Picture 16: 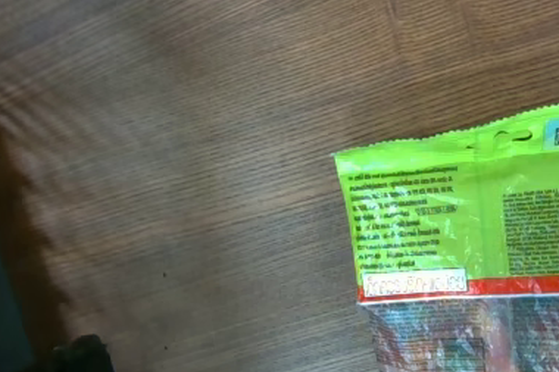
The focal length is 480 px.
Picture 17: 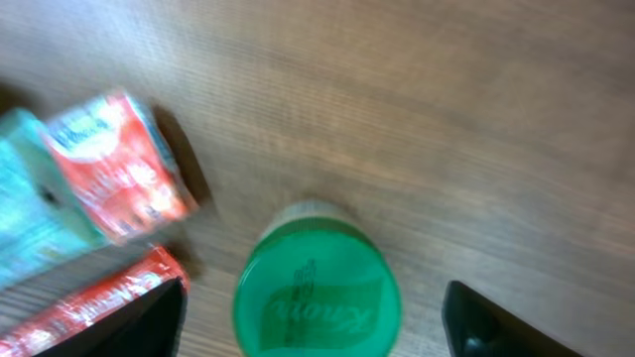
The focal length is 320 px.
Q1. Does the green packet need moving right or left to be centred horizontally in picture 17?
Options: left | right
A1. right

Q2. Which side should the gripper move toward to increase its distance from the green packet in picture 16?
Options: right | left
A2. left

